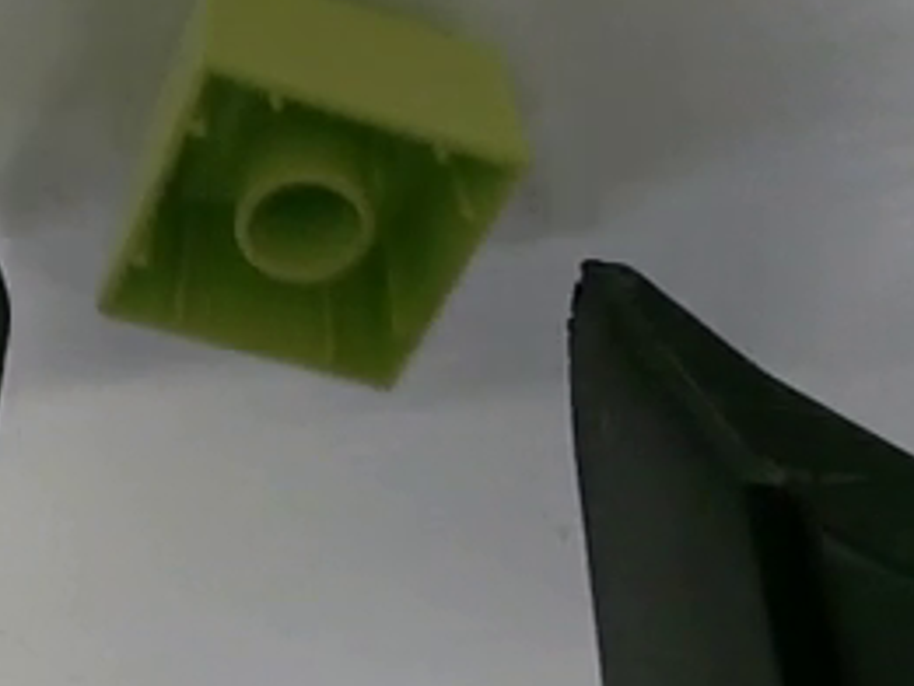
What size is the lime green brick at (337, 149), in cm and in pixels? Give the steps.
True size ≈ 3.6 cm
Opposite edges: (273, 354), (382, 10)
Apparent size = √((382 - 273)² + (354 - 10)²) = 361 px
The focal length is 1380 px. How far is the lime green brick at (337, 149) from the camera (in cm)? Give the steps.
Distance from the camera = focal length · true size / apparent size = 1380 · 3.6 / 361 = 13.8 cm
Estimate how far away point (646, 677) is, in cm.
10.6
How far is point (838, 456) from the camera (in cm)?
8.9
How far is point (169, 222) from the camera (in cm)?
13.9
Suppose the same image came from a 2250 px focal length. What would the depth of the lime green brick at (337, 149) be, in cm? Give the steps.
Distance from the camera = focal length · true size / apparent size = 2250 · 3.6 / 361 = 22.4 cm
